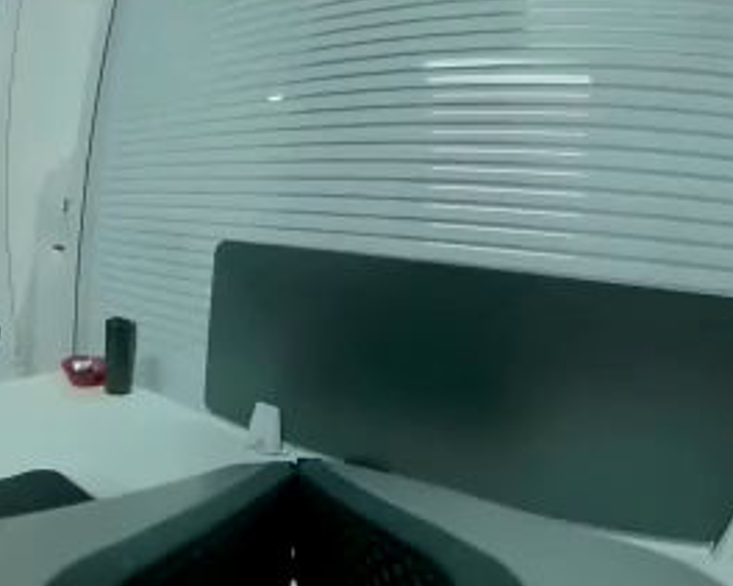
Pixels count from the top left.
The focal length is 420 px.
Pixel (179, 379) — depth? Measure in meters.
Looks like 0.593 m.

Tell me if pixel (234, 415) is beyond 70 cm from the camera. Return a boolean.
false

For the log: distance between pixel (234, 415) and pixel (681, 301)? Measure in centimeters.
Around 50.7 cm, point to point.

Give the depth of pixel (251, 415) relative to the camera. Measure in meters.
Pixel (251, 415) sits about 0.510 m away.

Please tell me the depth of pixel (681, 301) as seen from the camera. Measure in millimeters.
Roughly 341 mm from the viewpoint.

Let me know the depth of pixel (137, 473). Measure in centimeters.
About 38.7 cm.

